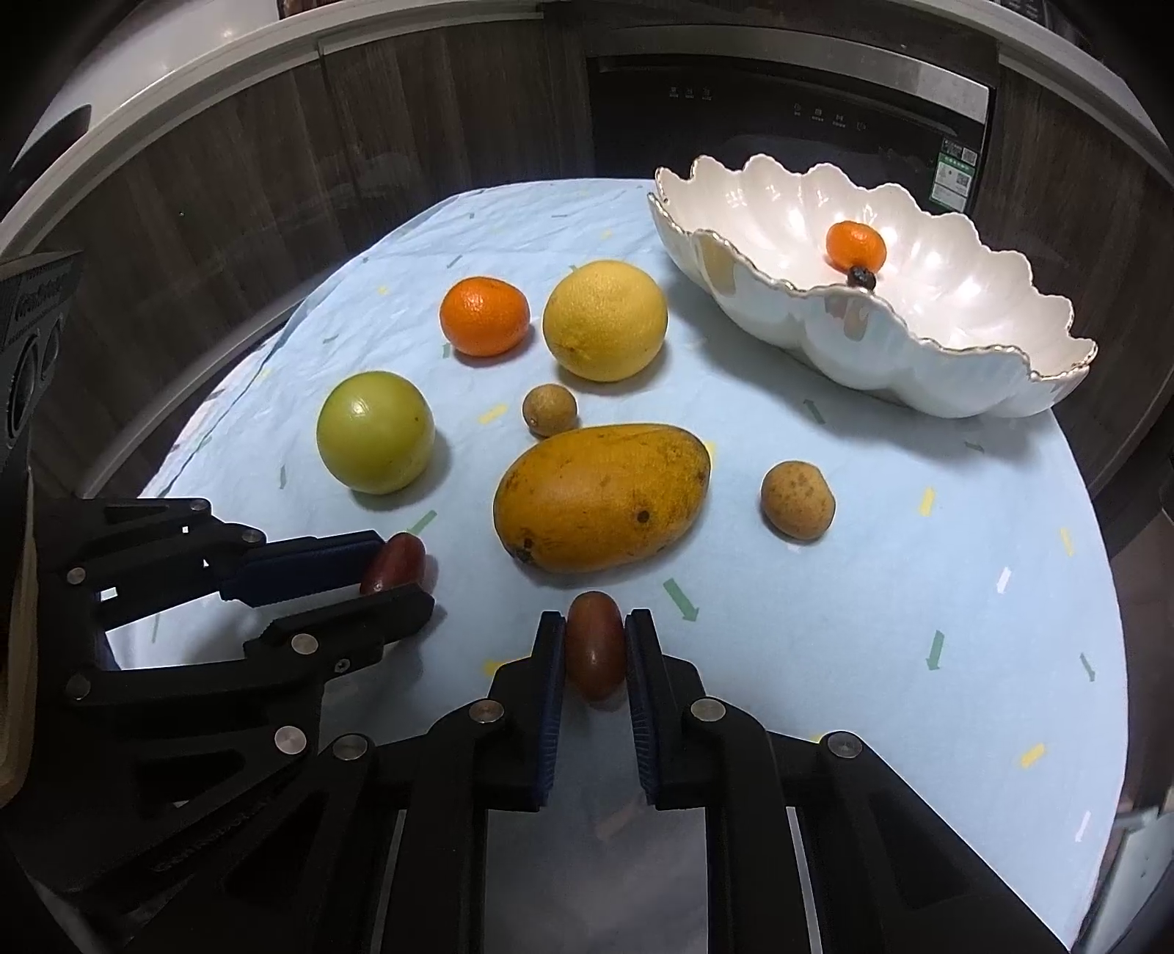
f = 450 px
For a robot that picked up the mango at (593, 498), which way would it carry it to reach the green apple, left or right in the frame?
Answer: left
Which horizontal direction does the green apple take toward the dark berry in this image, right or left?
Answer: right
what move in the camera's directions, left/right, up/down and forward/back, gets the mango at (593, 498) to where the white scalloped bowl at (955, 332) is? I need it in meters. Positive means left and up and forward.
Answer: (-0.243, 0.113, 0.087)
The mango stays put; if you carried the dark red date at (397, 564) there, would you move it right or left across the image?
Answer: right
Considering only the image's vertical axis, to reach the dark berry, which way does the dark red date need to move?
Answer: up
